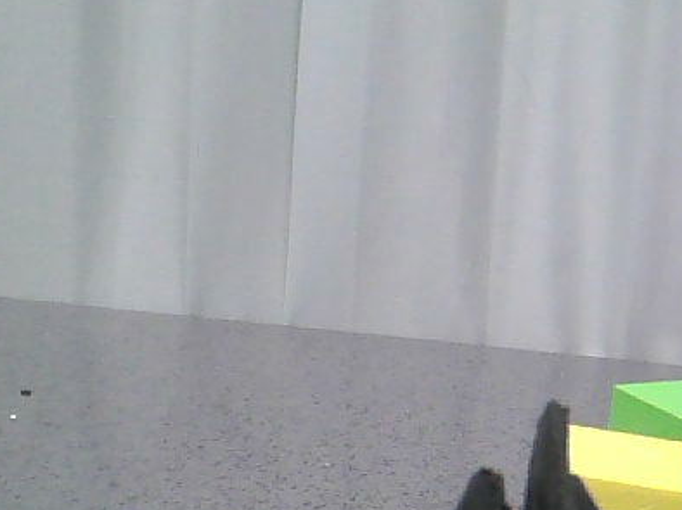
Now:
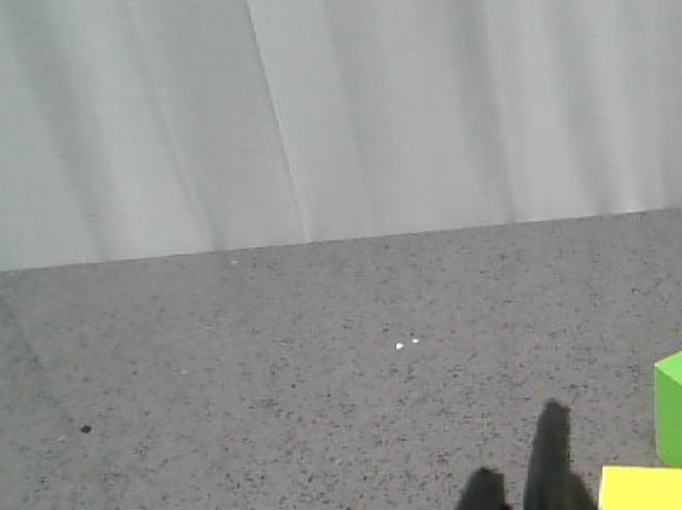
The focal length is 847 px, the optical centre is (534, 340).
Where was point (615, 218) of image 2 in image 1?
[576, 358]
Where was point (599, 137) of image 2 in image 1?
[576, 281]
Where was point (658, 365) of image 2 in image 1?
[618, 386]
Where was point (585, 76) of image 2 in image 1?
[574, 226]
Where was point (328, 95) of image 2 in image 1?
[343, 194]
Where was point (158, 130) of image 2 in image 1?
[178, 193]
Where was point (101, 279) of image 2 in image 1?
[71, 314]
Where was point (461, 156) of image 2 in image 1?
[448, 273]
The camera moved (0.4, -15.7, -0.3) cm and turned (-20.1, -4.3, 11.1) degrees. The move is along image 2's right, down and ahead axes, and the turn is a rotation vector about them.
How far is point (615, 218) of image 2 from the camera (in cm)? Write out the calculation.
Match in image 1: (576, 358)
Lens distortion: small
Without the rotation = (576, 358) rotated by (20.1, 4.3, -11.1) degrees = (617, 35)
Disparity in y = 35 - 218 = -183 px
Pixels from centre = 35 - 340 = -305 px
Depth = (focal length * move down - pixels from centre * move ahead) / disparity = (847 * (-15.7) - (-305) * (-0.3)) / (-183) = (-13297.9 - 91.5) / (-183) = -13389.4 / (-183) = 73.2 cm
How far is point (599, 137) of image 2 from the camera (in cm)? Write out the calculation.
Match in image 1: (576, 281)
Lens distortion: small
Without the rotation = (576, 281) rotated by (20.1, 4.3, -11.1) degrees = (603, -53)
Disparity in y = -53 - 137 = -190 px
Pixels from centre = -53 - 340 = -393 px
Depth = (focal length * move down - pixels from centre * move ahead) / disparity = (847 * (-15.7) - (-393) * (-0.3)) / (-190) = (-13297.9 - 117.9) / (-190) = -13415.8 / (-190) = 70.6 cm
